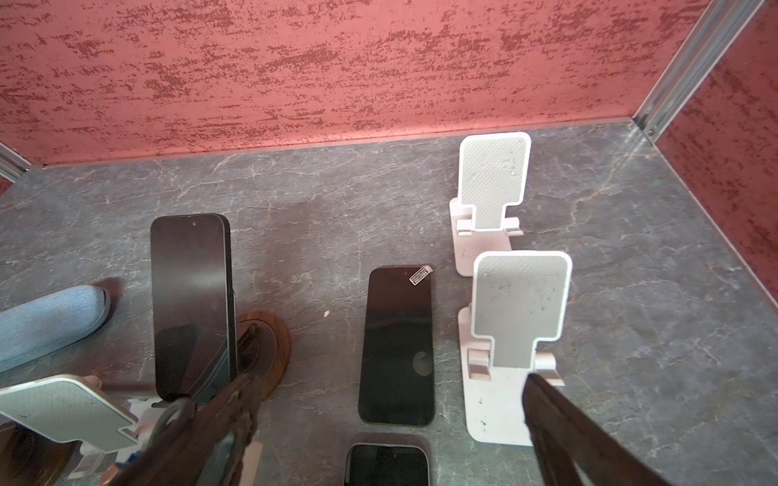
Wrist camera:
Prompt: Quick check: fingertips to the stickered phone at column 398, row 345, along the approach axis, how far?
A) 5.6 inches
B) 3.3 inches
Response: A

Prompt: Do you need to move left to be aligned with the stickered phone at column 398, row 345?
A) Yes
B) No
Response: B

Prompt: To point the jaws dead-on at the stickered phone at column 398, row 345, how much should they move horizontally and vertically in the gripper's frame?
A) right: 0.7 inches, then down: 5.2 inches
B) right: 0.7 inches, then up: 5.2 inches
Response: A

